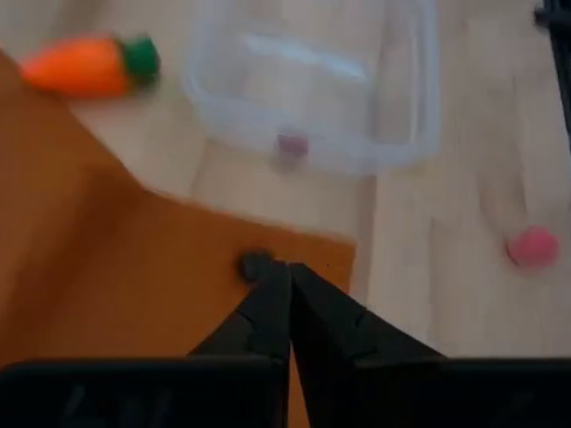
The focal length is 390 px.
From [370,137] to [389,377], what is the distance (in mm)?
307

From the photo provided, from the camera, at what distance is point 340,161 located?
12.47 inches

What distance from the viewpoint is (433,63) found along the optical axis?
15.51 inches

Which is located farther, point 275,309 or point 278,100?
point 278,100

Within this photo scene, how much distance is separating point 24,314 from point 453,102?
38.7 centimetres

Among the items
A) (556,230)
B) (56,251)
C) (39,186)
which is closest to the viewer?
(56,251)

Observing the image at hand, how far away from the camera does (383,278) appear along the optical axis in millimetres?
285

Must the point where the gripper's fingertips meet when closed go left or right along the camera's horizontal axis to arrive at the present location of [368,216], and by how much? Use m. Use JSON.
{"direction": "right", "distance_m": 0.062}

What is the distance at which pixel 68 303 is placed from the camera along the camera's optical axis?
0.21 metres

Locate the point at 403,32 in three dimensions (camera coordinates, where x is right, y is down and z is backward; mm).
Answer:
(120, -185, -403)

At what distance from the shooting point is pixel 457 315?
0.951 ft

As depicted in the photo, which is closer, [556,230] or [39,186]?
[39,186]

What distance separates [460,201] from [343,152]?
0.354ft

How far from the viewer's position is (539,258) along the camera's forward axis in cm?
31.7

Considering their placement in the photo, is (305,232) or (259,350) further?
(305,232)

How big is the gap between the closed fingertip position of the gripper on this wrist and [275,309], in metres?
0.04

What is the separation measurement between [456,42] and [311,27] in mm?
163

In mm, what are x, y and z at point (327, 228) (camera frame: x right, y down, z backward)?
(30, 11, -289)

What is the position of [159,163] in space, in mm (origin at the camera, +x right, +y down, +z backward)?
(-91, -37, -272)

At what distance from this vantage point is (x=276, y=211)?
0.28m

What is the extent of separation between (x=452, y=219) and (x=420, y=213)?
29 millimetres

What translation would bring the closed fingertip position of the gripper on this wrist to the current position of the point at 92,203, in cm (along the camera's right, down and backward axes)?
(-11.5, -2.6, -10.8)

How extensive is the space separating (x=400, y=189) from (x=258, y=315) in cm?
27.0

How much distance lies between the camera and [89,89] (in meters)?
0.26

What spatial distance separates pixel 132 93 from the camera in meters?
0.29

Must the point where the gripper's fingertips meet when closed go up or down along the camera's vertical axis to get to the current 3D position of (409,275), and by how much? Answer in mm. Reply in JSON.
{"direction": "down", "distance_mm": 25}

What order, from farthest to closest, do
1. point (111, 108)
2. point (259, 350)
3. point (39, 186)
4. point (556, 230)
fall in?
1. point (556, 230)
2. point (111, 108)
3. point (39, 186)
4. point (259, 350)
